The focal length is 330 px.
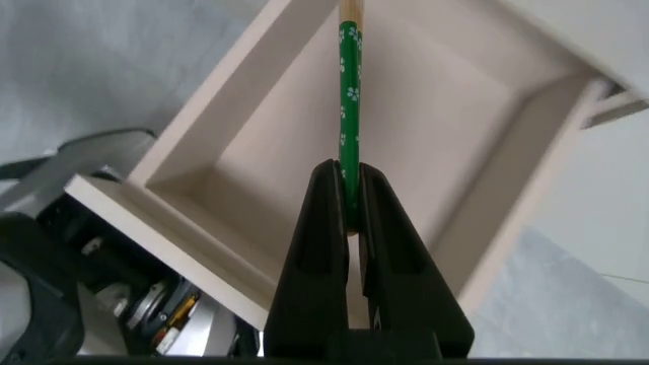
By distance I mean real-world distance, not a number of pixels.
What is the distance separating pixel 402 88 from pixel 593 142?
24.9cm

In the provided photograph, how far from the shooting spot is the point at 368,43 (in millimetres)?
491

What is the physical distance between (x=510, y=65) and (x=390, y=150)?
0.195 meters

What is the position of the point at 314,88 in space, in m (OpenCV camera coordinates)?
(-0.011, -0.139, 0.486)

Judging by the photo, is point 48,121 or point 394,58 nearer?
point 394,58

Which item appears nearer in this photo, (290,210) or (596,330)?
(290,210)

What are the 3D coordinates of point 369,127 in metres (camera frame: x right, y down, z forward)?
(0.069, -0.082, 0.486)

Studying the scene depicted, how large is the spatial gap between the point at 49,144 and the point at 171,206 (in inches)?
29.09

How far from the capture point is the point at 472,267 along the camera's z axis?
1.093 feet

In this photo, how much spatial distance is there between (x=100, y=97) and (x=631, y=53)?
3.270 ft

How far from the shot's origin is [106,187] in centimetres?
31.4

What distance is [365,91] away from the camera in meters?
0.486

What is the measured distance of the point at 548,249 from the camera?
0.806m

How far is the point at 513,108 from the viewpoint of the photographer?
19.11 inches

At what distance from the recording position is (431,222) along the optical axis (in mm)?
474

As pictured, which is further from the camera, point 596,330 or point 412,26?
point 596,330

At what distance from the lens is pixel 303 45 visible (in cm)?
47.2

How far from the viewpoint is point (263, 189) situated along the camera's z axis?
1.553 feet

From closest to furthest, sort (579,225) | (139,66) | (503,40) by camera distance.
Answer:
(503,40) < (579,225) < (139,66)

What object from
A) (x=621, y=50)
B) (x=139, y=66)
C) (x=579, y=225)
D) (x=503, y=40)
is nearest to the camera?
(x=621, y=50)

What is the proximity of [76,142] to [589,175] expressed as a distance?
2.864 feet

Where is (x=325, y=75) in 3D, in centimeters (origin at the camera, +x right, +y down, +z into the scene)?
(0.4, -15.9, 48.7)

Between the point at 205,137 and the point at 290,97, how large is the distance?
0.147 metres
